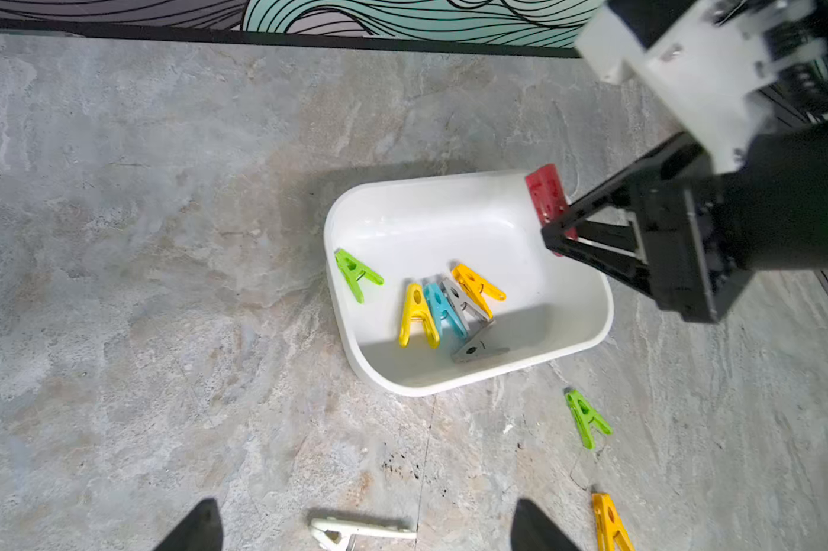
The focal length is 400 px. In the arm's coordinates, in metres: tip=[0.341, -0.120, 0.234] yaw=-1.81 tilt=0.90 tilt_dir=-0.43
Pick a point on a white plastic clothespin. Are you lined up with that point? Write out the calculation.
White plastic clothespin: at (337, 532)
Where the gripper would land if lowered vertically: (297, 483)
Gap right in the picture ≈ 0.031 m
Gap up in the picture ≈ -0.030 m
Picture right, in the arm's axes = (cos(yaw), sin(yaw)) = (cos(-1.81), sin(-1.81)) = (-0.237, -0.972)
Picture up, in the arm's axes = (-sin(yaw), cos(yaw)) = (0.972, -0.237)
Move = gap right * picture right + gap up * picture up = 0.031 * (-0.237, -0.972) + (-0.030) * (0.972, -0.237) = (-0.037, -0.023) m
New position = tip + move = (0.341, -0.120) + (-0.037, -0.023) = (0.304, -0.143) m
Distance to move = sqrt((-0.037)^2 + (-0.023)^2) = 0.044 m
Lined up (within 0.02 m)? 0.044 >= 0.02, so no
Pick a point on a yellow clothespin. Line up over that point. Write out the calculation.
Yellow clothespin: at (416, 311)
Where the gripper would land if lowered vertically: (297, 483)
Gap right in the picture ≈ 0.097 m
Gap up in the picture ≈ 0.131 m
Picture right, in the arm's axes = (cos(yaw), sin(yaw)) = (cos(-1.81), sin(-1.81)) = (-0.237, -0.972)
Picture up, in the arm's axes = (-sin(yaw), cos(yaw)) = (0.972, -0.237)
Move = gap right * picture right + gap up * picture up = 0.097 * (-0.237, -0.972) + 0.131 * (0.972, -0.237) = (0.104, -0.125) m
New position = tip + move = (0.341, -0.120) + (0.104, -0.125) = (0.445, -0.245) m
Distance to move = sqrt(0.104^2 + (-0.125)^2) = 0.163 m
Lined up already (within 0.02 m)? 0.163 >= 0.02, so no
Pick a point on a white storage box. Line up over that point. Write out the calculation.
White storage box: at (416, 227)
Where the gripper would land if lowered vertically: (297, 483)
Gap right in the picture ≈ 0.102 m
Gap up in the picture ≈ 0.214 m
Picture right, in the arm's axes = (cos(yaw), sin(yaw)) = (cos(-1.81), sin(-1.81)) = (-0.237, -0.972)
Picture up, in the arm's axes = (-sin(yaw), cos(yaw)) = (0.972, -0.237)
Move = gap right * picture right + gap up * picture up = 0.102 * (-0.237, -0.972) + 0.214 * (0.972, -0.237) = (0.184, -0.150) m
New position = tip + move = (0.341, -0.120) + (0.184, -0.150) = (0.525, -0.270) m
Distance to move = sqrt(0.184^2 + (-0.150)^2) = 0.237 m
Lined up already (within 0.02 m)? 0.237 >= 0.02, so no
